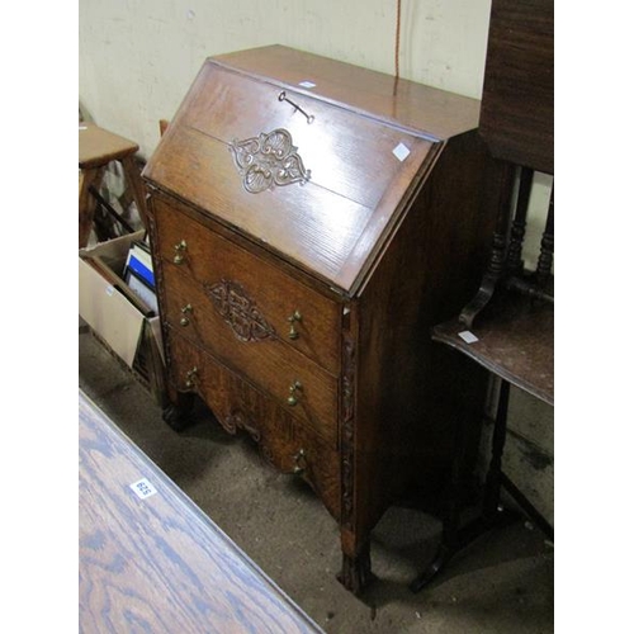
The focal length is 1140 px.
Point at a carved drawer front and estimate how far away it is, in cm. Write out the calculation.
Location: (258, 420)
Opposite edges: (169, 339), (340, 496)
Size in the image = √((340 - 169)² + (496 - 339)²) = 232 px
Physical size ≈ 58.4 cm
Distance = focal length · physical size / size in the image = 1140 · 58.4 / 232 = 287.0 cm
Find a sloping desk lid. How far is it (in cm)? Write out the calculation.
Location: (303, 156)
Opposite edges: (164, 138), (427, 171)
Size in the image = √((427 - 164)² + (171 - 138)²) = 265 px
Physical size ≈ 59.2 cm
Distance = focal length · physical size / size in the image = 1140 · 59.2 / 265 = 254.7 cm
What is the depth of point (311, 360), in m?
2.569
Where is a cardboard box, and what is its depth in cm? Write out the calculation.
Location: (121, 312)
Opposite edges: (93, 247), (160, 403)
Size in the image = √((160 - 93)² + (403 - 247)²) = 170 px
Physical size ≈ 51.4 cm
Distance = focal length · physical size / size in the image = 1140 · 51.4 / 170 = 344.7 cm
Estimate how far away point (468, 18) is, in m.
2.554
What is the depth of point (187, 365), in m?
3.102
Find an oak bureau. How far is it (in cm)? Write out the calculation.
Location: (322, 270)
Opposite edges: (288, 50), (364, 582)
Size in the image = √((364 - 288)² + (582 - 50)²) = 537 px
Physical size ≈ 122.7 cm
Distance = focal length · physical size / size in the image = 1140 · 122.7 / 537 = 260.5 cm
